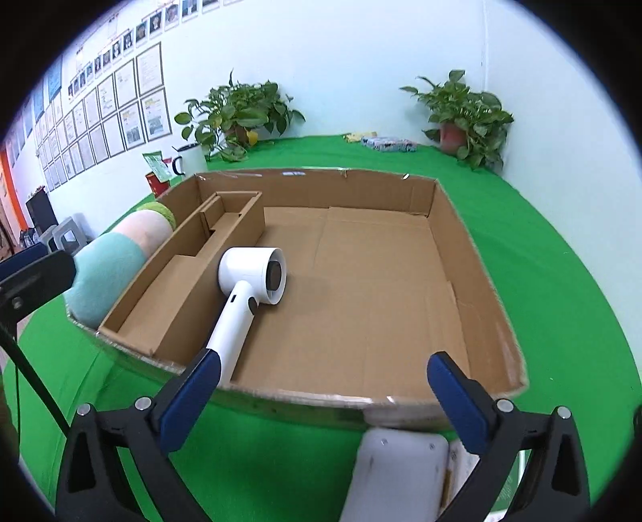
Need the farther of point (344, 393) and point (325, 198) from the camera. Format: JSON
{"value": "point (325, 198)"}
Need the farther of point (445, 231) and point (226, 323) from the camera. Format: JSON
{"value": "point (445, 231)"}
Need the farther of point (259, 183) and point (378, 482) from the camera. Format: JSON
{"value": "point (259, 183)"}
